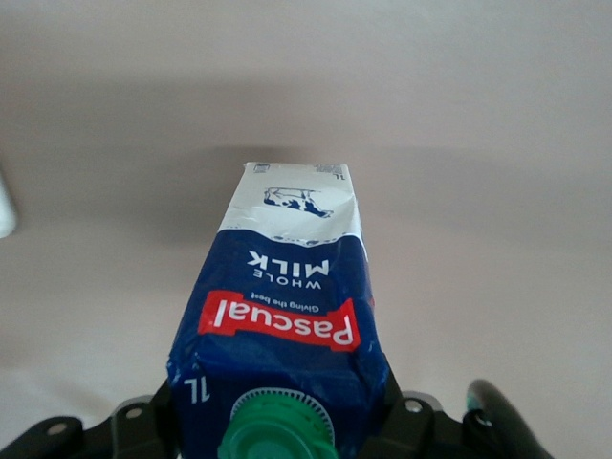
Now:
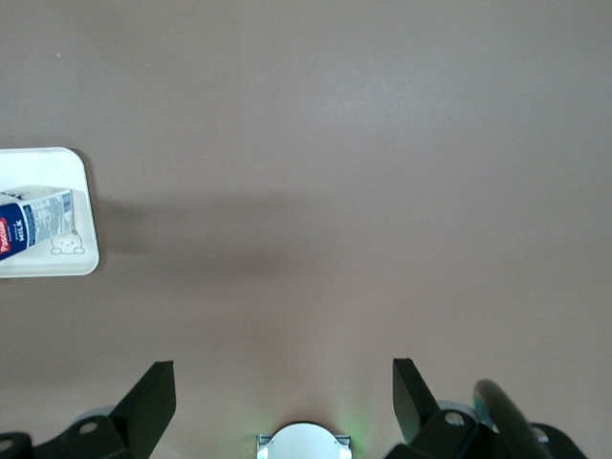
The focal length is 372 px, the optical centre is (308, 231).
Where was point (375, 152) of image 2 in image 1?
[434, 65]
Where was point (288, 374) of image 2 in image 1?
hidden
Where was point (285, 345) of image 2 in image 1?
hidden
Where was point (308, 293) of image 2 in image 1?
hidden
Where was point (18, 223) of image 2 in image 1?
out of view
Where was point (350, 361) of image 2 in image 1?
hidden
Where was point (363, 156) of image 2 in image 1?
[414, 71]
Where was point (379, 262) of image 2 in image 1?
[417, 235]
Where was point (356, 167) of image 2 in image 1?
[399, 90]
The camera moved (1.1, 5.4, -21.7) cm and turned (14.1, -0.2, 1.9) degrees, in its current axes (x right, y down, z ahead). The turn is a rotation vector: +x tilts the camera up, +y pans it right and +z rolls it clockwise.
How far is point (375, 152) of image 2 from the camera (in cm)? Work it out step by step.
Same point in image 1: (434, 65)
Lens distortion: small
With the camera's turn undone = (434, 65) rotated by (-14.1, 0.2, -1.9) degrees = (422, 162)
Disparity in x = 422 - 375 = 47 px
Pixels from centre = 422 - 308 = 114 px
Depth = (focal length * move right - pixels from centre * move ahead) / disparity = (372 * 1.1 - 114 * (-21.7)) / 47 = (409.2 - (-2473.8)) / 47 = 2883 / 47 = 61.3 cm
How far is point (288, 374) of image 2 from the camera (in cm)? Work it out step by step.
Same point in image 1: hidden, so can't triangulate
Estimated depth ~ 71.1 cm
